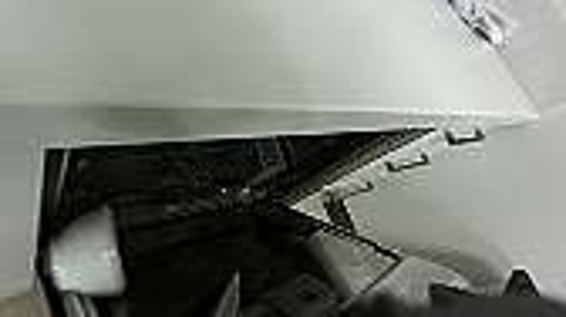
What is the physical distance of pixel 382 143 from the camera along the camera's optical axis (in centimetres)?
78.9

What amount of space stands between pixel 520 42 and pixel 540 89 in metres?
0.150

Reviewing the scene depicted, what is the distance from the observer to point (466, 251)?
1.002m

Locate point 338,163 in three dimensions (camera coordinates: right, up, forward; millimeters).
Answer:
(165, -14, 909)

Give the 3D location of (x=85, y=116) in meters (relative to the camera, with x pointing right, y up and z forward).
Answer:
(-0.102, 0.022, 0.159)

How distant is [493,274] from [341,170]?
1.903 feet

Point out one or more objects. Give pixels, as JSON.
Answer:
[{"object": "white bowl", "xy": [85, 254]}, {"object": "drawer fronts", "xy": [412, 160]}, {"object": "dishwasher", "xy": [210, 210]}]

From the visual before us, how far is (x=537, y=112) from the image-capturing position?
0.848m

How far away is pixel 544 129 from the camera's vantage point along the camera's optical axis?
0.841 meters

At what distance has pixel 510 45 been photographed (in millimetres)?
898

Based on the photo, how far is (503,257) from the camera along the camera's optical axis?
3.049 ft

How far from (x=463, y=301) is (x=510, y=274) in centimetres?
112.8

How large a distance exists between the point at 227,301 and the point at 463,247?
1.116 metres

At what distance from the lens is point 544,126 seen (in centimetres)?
84.1

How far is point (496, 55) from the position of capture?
2.844ft
